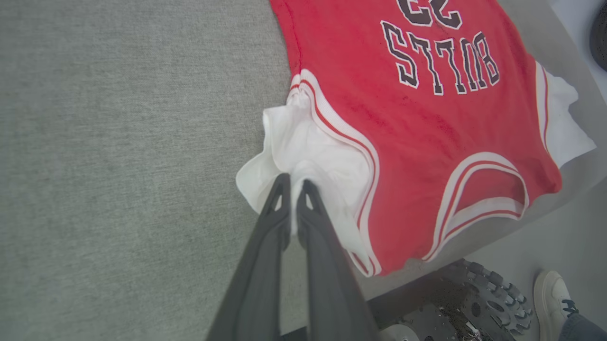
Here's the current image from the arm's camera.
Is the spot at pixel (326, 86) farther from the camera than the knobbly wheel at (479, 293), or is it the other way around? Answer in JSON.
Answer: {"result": "knobbly wheel at (479, 293)"}
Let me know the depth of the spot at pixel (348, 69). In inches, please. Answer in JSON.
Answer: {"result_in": 8}
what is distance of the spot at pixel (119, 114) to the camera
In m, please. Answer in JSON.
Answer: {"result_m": 0.14}
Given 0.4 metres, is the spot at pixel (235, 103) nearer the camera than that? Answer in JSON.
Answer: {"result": true}
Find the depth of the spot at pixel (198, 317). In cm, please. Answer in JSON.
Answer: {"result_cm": 14}
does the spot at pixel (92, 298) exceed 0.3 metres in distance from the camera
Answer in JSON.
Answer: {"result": false}
